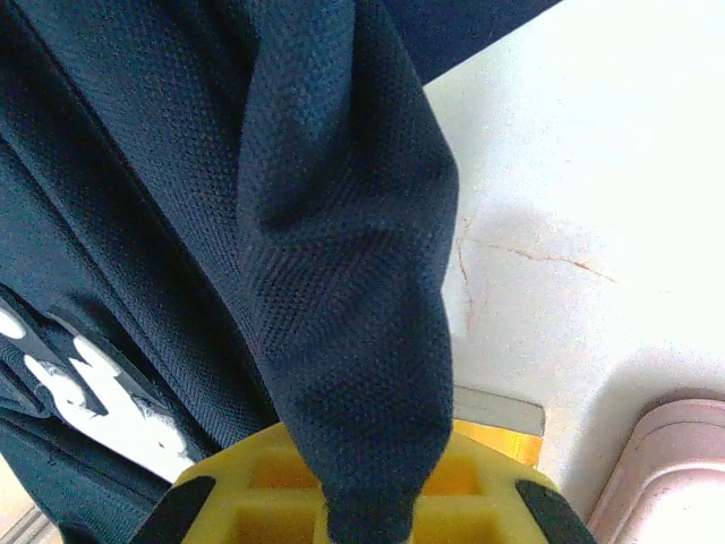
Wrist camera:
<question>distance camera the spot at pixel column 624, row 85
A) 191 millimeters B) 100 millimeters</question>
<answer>B</answer>
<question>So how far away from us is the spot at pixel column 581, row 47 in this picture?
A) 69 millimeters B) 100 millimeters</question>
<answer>B</answer>
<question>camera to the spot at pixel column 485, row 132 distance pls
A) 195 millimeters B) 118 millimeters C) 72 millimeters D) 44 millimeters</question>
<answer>B</answer>
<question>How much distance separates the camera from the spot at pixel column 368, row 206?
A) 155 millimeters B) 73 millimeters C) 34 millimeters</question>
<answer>B</answer>
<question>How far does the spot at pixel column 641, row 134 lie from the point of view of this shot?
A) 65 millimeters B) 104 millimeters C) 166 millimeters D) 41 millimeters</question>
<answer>B</answer>
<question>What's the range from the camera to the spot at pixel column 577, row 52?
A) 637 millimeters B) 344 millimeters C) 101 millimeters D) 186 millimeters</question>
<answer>C</answer>
